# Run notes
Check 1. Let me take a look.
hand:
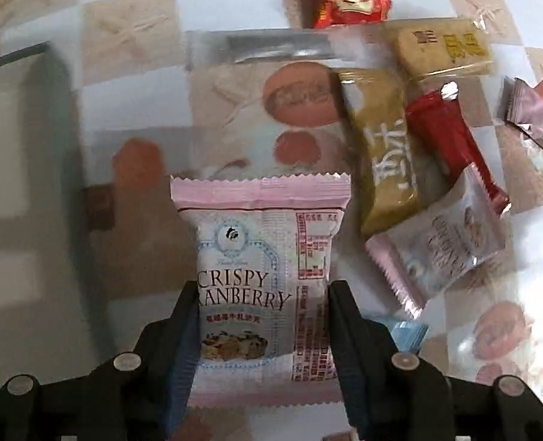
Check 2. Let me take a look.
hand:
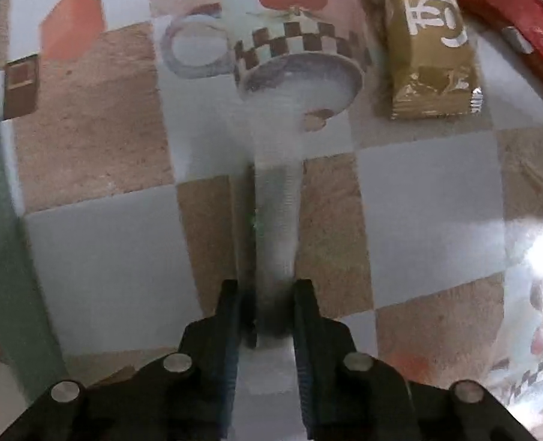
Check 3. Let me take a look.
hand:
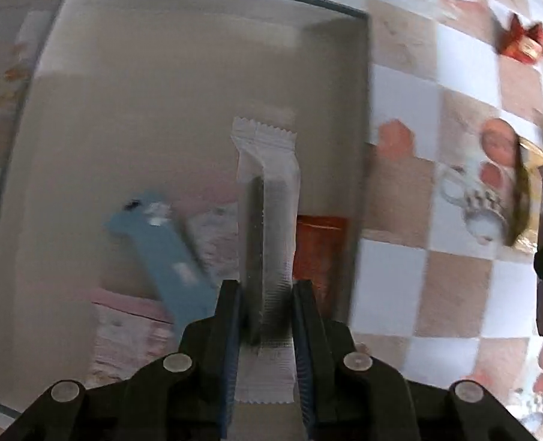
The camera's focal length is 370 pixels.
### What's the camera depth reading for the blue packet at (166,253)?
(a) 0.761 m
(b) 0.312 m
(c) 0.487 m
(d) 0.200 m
d

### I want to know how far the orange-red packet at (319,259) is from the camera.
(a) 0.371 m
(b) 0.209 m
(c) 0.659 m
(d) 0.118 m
b

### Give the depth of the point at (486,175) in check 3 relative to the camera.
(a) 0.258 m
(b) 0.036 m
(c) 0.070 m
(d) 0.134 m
a

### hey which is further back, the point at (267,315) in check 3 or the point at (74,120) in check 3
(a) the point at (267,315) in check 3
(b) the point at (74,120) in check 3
b

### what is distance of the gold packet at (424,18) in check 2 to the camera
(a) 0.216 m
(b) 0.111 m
b

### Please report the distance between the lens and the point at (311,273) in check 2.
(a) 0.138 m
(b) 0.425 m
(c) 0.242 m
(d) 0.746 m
a

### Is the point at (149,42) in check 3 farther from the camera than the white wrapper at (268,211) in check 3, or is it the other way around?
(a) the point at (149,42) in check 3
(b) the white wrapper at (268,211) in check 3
a

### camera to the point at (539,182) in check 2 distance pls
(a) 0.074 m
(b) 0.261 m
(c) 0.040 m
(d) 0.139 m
d

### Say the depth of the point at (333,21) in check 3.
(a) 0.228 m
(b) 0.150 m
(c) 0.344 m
a

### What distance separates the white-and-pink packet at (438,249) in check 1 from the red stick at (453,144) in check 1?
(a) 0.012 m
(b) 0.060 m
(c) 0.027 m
b

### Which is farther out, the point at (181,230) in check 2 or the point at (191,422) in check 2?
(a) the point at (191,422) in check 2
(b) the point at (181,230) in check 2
b

